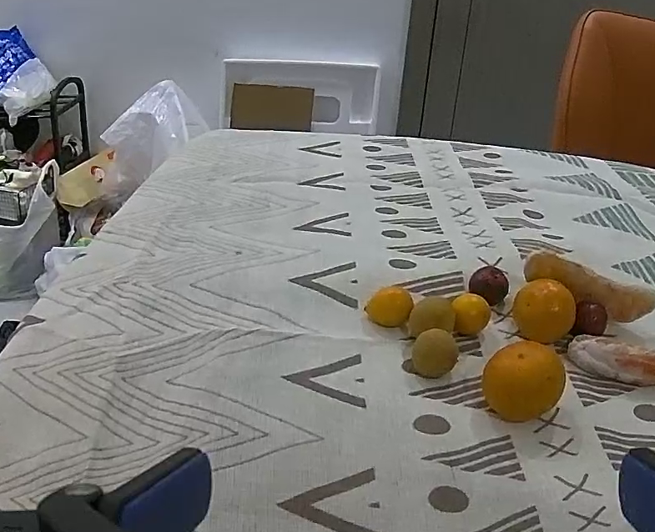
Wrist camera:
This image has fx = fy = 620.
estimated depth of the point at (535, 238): 18.0 in
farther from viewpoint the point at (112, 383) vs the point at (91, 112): the point at (91, 112)
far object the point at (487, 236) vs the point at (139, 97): the point at (139, 97)
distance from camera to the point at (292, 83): 70.2 in
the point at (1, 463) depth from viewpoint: 10.1 in
